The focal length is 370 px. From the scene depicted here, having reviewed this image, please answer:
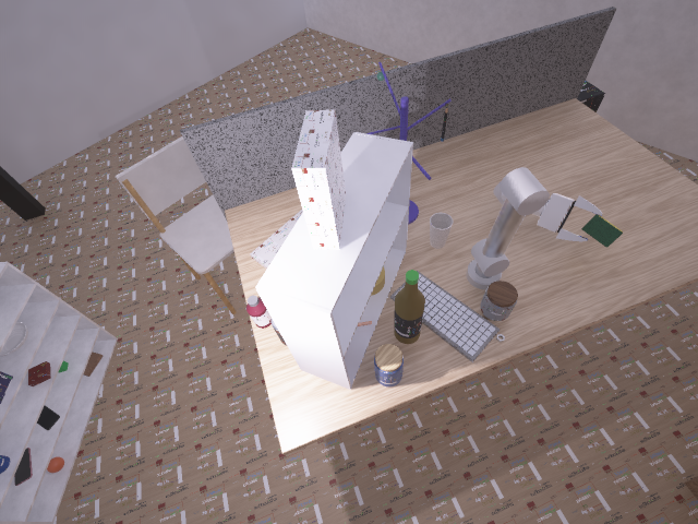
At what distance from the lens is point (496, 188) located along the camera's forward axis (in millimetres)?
1256

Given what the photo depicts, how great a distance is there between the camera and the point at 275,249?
1280mm

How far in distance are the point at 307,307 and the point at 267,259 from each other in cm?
63.4

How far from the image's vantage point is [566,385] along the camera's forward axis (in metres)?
1.79

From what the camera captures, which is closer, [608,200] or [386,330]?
[386,330]

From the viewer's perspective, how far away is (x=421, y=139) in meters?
1.53

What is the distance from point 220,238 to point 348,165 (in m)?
1.25

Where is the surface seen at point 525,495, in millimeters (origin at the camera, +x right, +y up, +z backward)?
(738, -976, -1557)

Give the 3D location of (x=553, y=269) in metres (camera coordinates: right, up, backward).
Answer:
(0.643, -0.022, -1.167)

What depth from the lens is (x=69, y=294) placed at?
2.38 meters

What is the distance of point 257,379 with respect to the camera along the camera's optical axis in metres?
1.95

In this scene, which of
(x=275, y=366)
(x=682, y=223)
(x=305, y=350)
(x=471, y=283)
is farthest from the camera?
(x=682, y=223)

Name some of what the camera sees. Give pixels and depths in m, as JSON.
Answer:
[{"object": "bottle", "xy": [259, 312], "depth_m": 1.065}, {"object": "jar", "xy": [388, 365], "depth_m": 0.902}, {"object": "box", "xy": [321, 178], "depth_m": 0.581}]

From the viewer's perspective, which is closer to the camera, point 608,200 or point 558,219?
point 558,219

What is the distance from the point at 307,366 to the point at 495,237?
0.61 m

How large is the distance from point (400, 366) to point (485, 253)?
0.41 metres

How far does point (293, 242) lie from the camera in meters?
0.75

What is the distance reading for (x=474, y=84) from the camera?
141.6 centimetres
